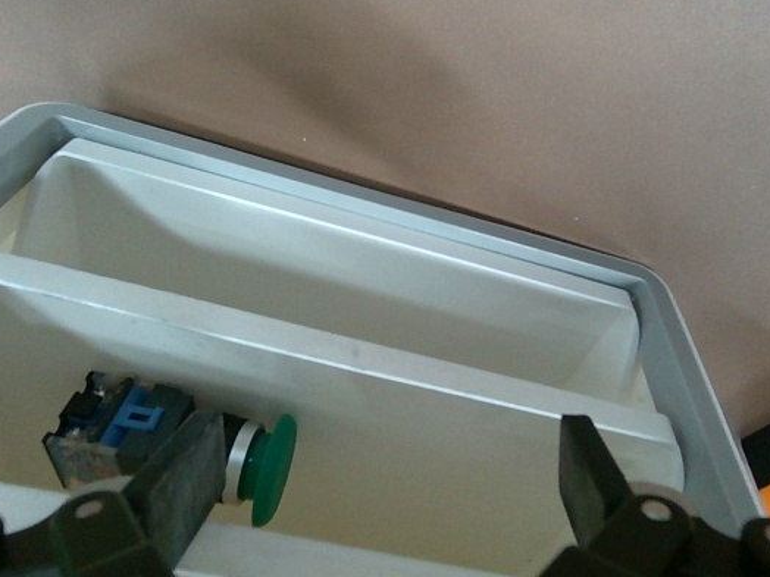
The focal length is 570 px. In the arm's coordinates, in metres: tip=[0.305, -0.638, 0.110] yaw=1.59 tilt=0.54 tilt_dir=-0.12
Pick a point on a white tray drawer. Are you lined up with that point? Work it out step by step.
White tray drawer: at (396, 372)
Spot straight below the gripper: (404, 357)
Gap right in the picture ≈ -0.003 m
Gap up in the picture ≈ -0.004 m
Picture right, in the arm's axes = (cos(yaw), sin(yaw)) = (cos(1.59), sin(1.59)) = (-0.019, 1.000)
Picture up, in the arm's axes = (-sin(yaw), cos(yaw)) = (-1.000, -0.019)
Move = gap right · picture right + gap up · picture up = -0.003 · (-0.019, 1.000) + (-0.004) · (-1.000, -0.019) = (0.004, -0.003) m
Target = tip + move = (0.305, -0.638) + (0.004, -0.003) = (0.309, -0.641) m
Length of the move = √(0.004² + (-0.003)²) = 0.005 m
Lined up (within 0.02 m)? 0.005 < 0.02, so yes
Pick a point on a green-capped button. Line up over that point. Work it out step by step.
Green-capped button: at (265, 466)
Spot straight below the gripper: (404, 357)
Gap right in the picture ≈ -0.048 m
Gap up in the picture ≈ -0.033 m
Picture right, in the arm's axes = (cos(yaw), sin(yaw)) = (cos(1.59), sin(1.59)) = (-0.019, 1.000)
Picture up, in the arm's axes = (-sin(yaw), cos(yaw)) = (-1.000, -0.019)
Move = gap right · picture right + gap up · picture up = -0.048 · (-0.019, 1.000) + (-0.033) · (-1.000, -0.019) = (0.034, -0.047) m
Target = tip + move = (0.305, -0.638) + (0.034, -0.047) = (0.339, -0.685) m
Length of the move = √(0.034² + (-0.047)²) = 0.058 m
Lined up before the move (within 0.02 m)? 0.058 ≥ 0.02, so no
